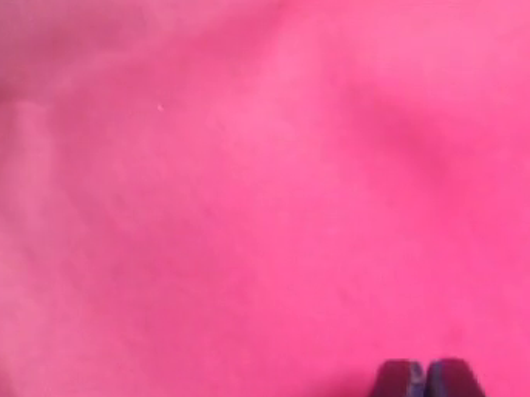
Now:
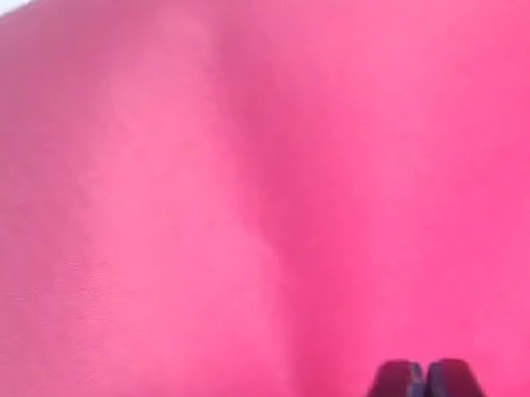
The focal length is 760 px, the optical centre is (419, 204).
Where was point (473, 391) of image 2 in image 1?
on the gripper
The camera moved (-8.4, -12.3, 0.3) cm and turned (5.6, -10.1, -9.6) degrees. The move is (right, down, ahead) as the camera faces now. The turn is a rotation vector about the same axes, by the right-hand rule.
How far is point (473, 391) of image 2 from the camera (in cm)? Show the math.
In image 1: it moves with the camera, so can't triangulate
Depth by eye ≈ 10.4 cm
